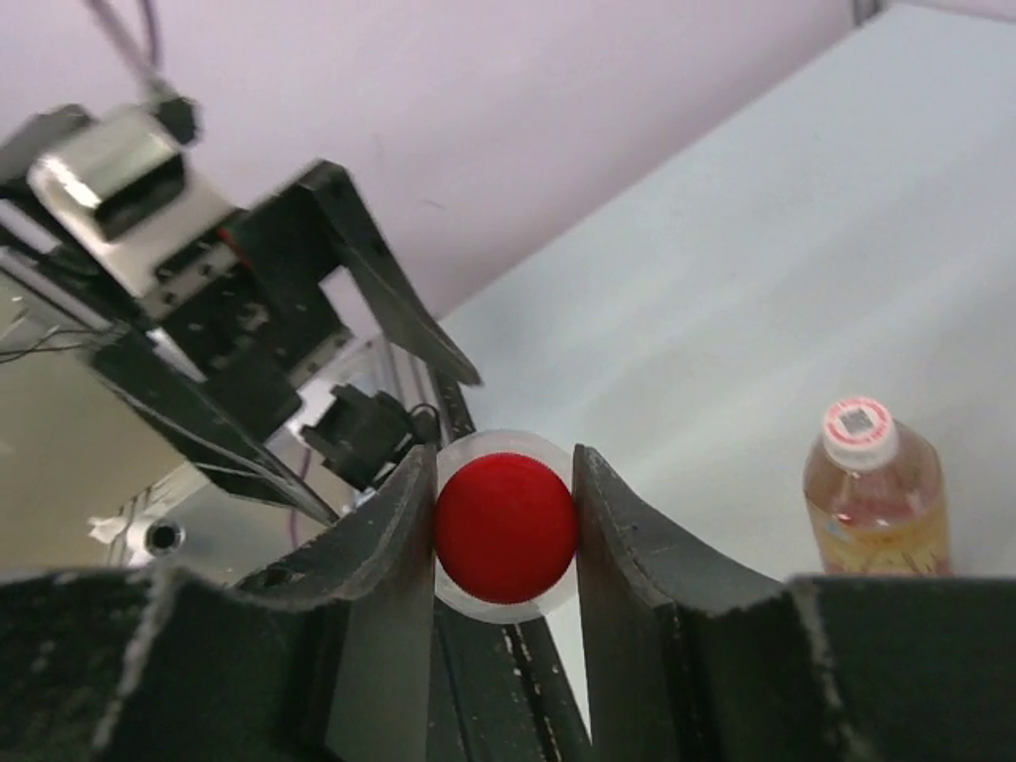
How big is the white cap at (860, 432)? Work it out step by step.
Physical span ~ 3.3 cm
Edge pixels: (860, 397), (860, 470)
Span in pixels = 470 - 397 = 73 px
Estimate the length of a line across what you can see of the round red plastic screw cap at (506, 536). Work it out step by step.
Physical span ~ 3.1 cm
Edge pixels: (506, 453), (506, 604)
Span in pixels = 604 - 453 = 151 px
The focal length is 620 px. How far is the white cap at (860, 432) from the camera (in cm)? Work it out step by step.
Distance = focal length * physical span / span in pixels = 620 * 3.3 / 73 = 28.0 cm
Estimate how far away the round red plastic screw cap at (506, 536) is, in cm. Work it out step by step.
Distance = focal length * physical span / span in pixels = 620 * 3.1 / 151 = 12.7 cm
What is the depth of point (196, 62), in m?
0.639
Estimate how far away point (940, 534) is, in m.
0.311
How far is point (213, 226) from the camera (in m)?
0.272
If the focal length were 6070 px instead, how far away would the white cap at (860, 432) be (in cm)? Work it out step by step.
Distance = focal length * physical span / span in pixels = 6070 * 3.3 / 73 = 274.4 cm
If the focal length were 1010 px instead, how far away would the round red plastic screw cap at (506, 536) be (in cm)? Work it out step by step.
Distance = focal length * physical span / span in pixels = 1010 * 3.1 / 151 = 20.7 cm
